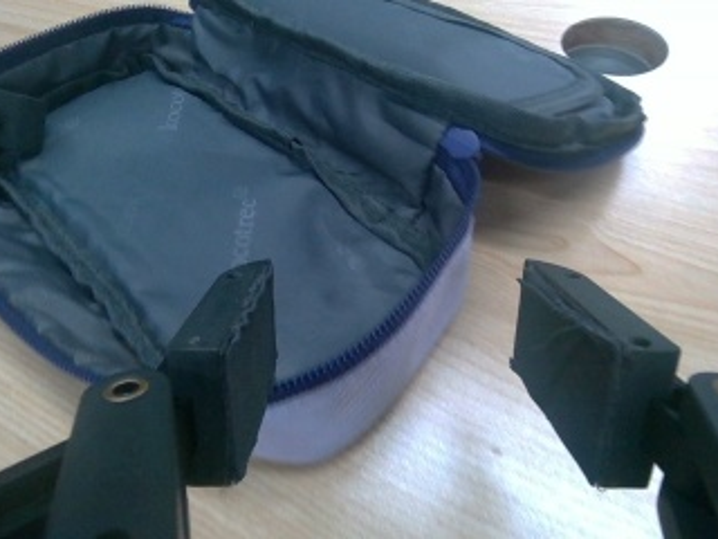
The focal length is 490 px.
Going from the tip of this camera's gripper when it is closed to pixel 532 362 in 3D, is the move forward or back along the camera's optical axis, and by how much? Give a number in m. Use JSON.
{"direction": "back", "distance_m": 0.021}

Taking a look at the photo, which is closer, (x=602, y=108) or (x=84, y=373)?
(x=84, y=373)

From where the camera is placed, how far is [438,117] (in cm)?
16.8

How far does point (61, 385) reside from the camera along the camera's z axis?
6.47 inches

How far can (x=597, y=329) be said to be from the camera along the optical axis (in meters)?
0.074

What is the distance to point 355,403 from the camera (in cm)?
13.1

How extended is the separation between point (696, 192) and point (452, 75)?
10.7 cm

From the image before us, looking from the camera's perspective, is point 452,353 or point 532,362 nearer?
point 532,362

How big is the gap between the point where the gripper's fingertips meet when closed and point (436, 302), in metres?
0.022

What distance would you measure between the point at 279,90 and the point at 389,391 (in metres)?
0.136

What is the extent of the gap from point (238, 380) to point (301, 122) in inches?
5.98

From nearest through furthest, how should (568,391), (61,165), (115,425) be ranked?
(115,425)
(568,391)
(61,165)

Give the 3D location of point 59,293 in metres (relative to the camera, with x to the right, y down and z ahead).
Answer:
(-0.103, 0.008, 0.167)

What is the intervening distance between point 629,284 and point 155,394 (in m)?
0.161

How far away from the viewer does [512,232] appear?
0.186 metres

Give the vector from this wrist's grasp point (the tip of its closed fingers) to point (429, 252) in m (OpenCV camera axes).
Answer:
(0.017, -0.012, 0.060)

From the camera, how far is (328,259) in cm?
17.7

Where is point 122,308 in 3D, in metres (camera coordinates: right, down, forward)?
(-0.082, 0.014, 0.168)

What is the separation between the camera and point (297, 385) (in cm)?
9.9

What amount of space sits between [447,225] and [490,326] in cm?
3.7

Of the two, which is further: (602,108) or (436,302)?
(602,108)

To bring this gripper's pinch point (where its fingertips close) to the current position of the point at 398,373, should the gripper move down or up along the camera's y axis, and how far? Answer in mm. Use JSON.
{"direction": "down", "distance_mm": 24}

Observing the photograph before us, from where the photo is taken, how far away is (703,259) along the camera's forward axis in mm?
173

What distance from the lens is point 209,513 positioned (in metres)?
0.139

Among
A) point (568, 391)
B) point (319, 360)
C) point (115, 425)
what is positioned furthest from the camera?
point (319, 360)

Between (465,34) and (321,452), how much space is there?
6.32 inches

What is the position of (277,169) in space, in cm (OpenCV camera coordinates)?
(-3.4, -4.2, 20.3)
